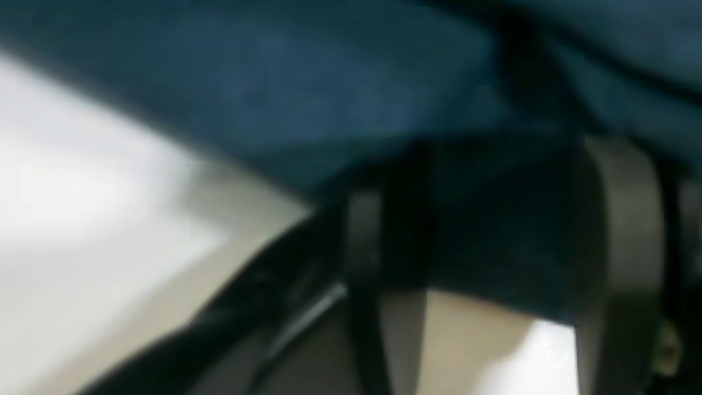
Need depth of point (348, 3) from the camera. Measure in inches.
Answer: 4.2 inches
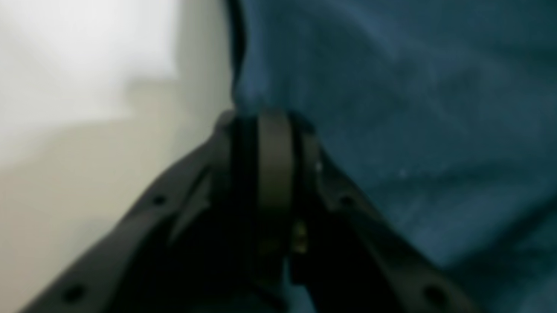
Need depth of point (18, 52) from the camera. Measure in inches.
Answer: 4.4 inches
